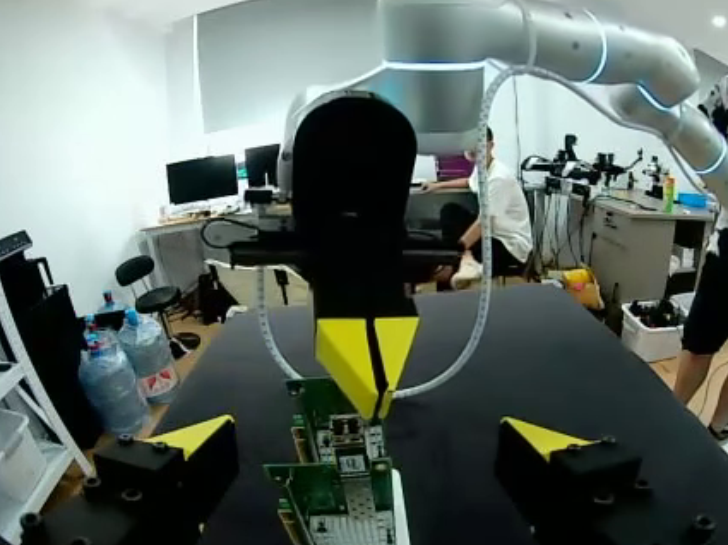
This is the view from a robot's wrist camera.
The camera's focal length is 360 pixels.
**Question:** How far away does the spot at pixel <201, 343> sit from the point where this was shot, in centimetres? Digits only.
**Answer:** 215.4

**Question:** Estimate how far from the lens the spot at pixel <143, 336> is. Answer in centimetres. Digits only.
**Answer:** 146.7

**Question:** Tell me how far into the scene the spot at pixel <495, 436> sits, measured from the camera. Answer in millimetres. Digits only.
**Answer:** 341

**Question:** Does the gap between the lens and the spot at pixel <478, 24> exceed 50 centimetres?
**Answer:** no

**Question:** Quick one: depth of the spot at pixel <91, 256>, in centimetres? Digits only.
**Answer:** 178.1

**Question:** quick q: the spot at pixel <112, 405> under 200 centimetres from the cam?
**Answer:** yes

